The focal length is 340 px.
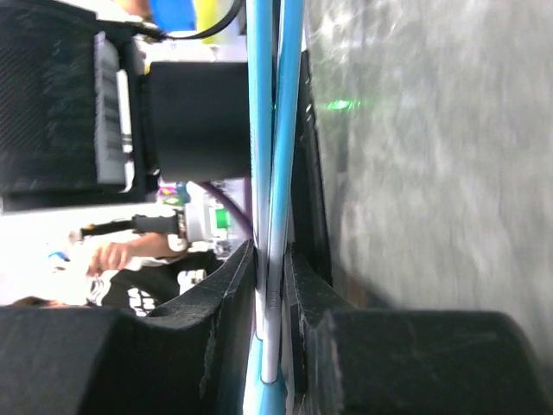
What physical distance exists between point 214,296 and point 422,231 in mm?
53

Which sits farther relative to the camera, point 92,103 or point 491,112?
point 92,103

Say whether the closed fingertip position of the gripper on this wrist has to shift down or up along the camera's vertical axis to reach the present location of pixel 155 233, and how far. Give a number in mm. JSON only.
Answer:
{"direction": "down", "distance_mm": 60}

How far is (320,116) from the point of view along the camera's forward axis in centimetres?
14.2

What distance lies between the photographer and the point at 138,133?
156mm

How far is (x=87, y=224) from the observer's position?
101.6 centimetres

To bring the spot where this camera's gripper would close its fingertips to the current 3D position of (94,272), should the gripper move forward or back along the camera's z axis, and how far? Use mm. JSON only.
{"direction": "forward", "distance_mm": 761}

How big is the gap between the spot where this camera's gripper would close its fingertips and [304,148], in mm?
47

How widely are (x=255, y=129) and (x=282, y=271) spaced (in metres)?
0.05

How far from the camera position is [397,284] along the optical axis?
0.309ft

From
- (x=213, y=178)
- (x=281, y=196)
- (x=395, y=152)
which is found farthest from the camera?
(x=213, y=178)

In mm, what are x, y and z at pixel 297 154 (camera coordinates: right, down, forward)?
(7, -24, 158)

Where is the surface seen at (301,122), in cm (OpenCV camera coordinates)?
(0.8, -3.8, 15.5)

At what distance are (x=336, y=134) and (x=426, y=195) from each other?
55 mm

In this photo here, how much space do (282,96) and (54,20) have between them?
9.5cm

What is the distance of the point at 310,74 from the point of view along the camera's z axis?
14.9 cm

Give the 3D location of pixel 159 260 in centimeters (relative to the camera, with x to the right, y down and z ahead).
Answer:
(-38.6, 17.1, 105.6)

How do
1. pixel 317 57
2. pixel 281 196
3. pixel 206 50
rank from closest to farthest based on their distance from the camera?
pixel 281 196 → pixel 317 57 → pixel 206 50

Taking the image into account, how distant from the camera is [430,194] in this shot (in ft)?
0.25

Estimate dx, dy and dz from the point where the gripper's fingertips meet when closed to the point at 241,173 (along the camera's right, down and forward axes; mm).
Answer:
(-16, -35, 28)

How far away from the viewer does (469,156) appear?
2.56 inches

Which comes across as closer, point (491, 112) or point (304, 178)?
point (491, 112)

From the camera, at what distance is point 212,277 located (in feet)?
0.32

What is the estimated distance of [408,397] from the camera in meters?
0.03

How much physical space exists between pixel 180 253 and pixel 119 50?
0.93 m

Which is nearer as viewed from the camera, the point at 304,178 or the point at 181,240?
the point at 304,178
